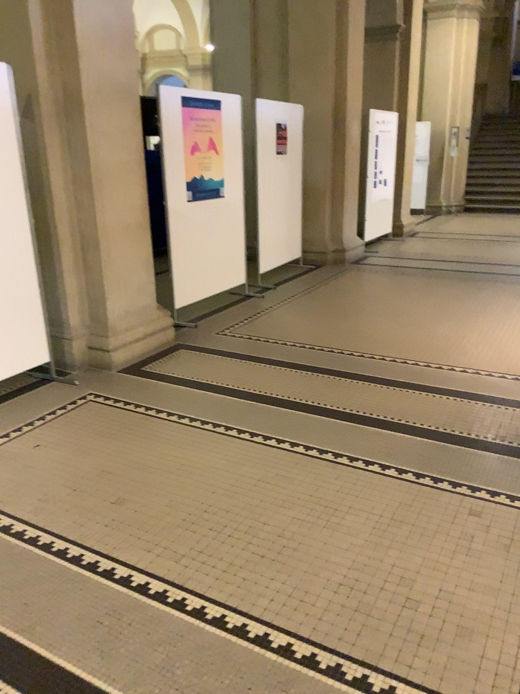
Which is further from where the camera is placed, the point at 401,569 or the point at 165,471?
the point at 165,471

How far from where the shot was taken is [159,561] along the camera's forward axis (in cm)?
214

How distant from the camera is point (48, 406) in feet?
11.4

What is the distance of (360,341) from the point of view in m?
4.49

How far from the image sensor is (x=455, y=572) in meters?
2.04

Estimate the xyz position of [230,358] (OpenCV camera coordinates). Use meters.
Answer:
(-0.21, 0.14, 4.28)

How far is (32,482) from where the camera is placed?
105 inches

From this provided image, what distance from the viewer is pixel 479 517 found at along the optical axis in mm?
2316

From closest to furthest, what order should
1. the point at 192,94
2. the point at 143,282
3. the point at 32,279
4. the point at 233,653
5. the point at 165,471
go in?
the point at 233,653 → the point at 165,471 → the point at 32,279 → the point at 143,282 → the point at 192,94

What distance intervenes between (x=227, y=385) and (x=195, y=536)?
158cm

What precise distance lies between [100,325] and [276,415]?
1.53m

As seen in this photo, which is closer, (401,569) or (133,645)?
(133,645)

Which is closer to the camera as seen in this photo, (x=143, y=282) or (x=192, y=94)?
(x=143, y=282)

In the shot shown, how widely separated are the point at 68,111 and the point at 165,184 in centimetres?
128

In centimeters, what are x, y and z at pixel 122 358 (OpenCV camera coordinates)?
(-99, 13, 414)

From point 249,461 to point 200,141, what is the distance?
318 centimetres

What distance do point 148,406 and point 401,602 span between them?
1981 mm

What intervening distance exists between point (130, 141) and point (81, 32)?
0.72 m

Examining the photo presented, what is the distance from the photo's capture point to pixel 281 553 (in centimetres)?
217

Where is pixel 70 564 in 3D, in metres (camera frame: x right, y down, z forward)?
(-0.70, 0.83, 2.14)

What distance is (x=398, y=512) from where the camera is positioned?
238cm

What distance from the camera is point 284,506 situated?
8.05ft

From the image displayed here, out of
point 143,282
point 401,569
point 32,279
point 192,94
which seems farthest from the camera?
point 192,94
